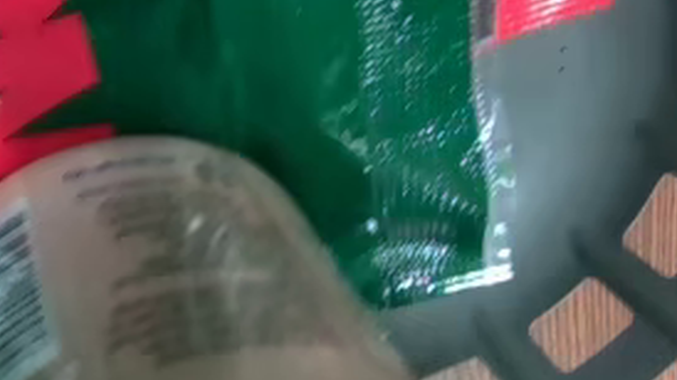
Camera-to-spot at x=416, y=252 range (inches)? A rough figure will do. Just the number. 6
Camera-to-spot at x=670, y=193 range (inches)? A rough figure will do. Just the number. 6
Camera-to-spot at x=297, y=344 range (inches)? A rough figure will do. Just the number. 3
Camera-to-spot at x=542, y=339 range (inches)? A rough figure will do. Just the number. 6
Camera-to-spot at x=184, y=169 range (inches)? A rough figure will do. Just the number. 4
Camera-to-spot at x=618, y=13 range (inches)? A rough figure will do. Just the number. 6
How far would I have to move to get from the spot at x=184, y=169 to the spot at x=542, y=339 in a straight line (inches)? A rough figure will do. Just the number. 3
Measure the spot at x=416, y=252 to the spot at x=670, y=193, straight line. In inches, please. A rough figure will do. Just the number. 2
